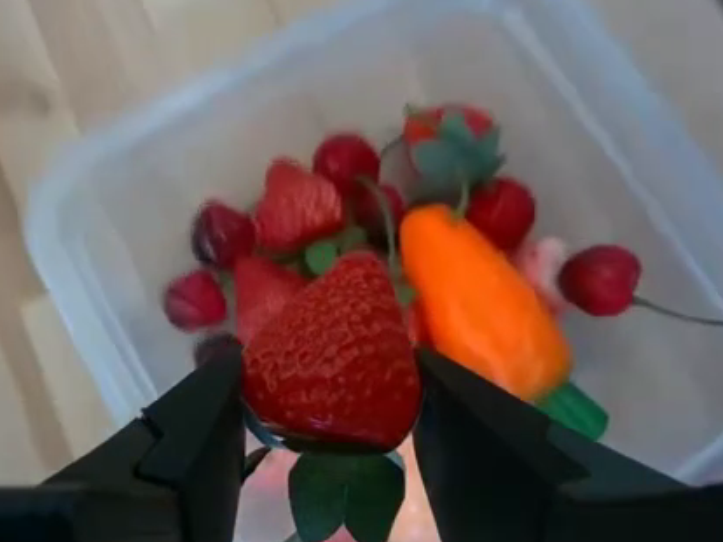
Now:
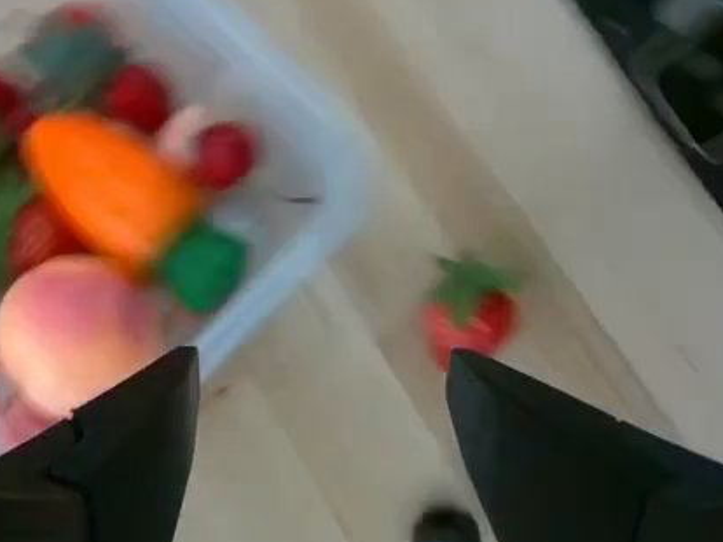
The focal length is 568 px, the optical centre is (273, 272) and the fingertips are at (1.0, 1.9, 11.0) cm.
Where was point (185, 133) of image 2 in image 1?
[553, 268]
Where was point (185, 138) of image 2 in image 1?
[553, 274]
